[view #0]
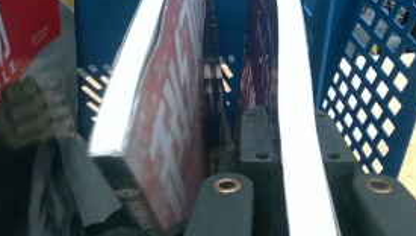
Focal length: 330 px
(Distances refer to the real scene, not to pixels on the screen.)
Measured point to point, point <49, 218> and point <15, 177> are 4.6 centimeters apart.
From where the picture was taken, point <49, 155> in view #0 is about 21.9 centimeters away.
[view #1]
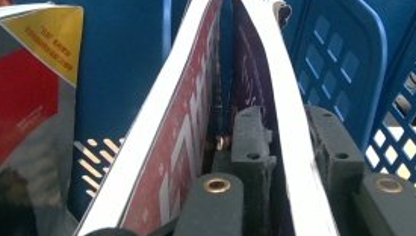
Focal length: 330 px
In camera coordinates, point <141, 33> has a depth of 19.4 centimeters.
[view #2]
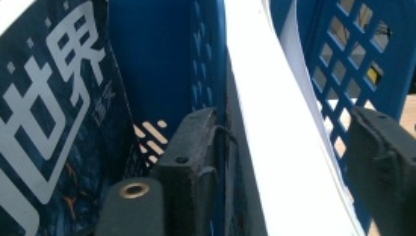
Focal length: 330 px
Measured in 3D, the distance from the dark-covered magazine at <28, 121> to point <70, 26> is 4.8 centimeters.
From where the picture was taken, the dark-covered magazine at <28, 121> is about 11.4 centimeters away.
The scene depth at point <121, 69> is 21.1 centimeters.
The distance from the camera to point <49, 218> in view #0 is 20.5 centimeters.
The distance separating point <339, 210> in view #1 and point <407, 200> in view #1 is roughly 1.6 centimeters.
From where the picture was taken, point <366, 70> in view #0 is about 26.1 centimeters away.
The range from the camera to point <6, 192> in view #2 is 10.2 centimeters.
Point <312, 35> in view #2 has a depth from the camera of 20.9 centimeters.
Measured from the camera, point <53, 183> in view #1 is 22.4 centimeters away.
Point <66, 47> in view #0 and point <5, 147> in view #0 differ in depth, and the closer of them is point <5, 147> in view #0.
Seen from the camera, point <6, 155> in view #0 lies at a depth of 16.3 centimeters.
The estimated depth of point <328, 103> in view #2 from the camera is 20.2 centimeters.
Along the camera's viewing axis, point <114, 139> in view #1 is 24.8 centimeters out.
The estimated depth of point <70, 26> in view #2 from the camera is 14.3 centimeters.
